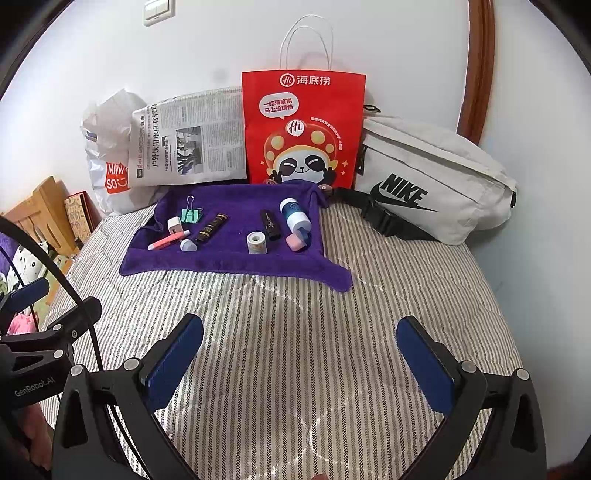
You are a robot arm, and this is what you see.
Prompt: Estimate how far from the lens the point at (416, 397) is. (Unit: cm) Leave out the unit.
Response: 19.9

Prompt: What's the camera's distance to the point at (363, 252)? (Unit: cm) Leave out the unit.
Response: 37.3

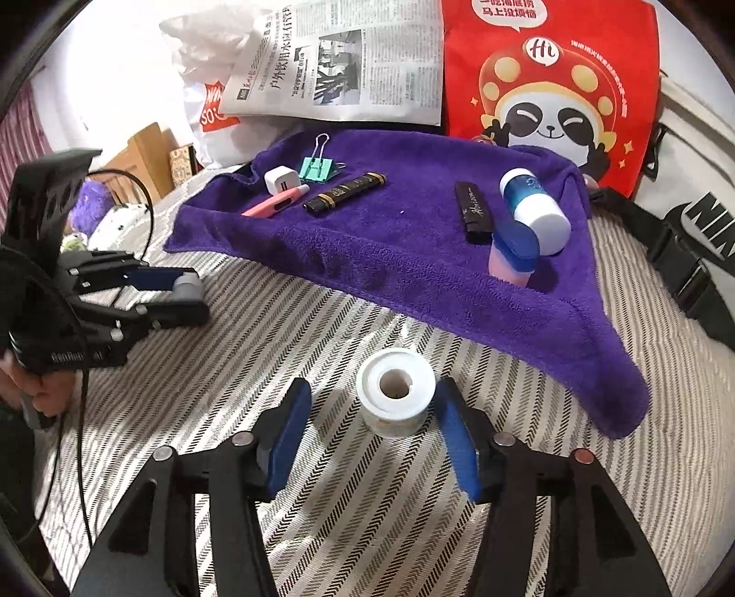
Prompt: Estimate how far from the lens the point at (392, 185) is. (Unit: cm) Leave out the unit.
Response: 24.2

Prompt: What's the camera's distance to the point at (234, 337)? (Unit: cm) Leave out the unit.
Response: 15.5

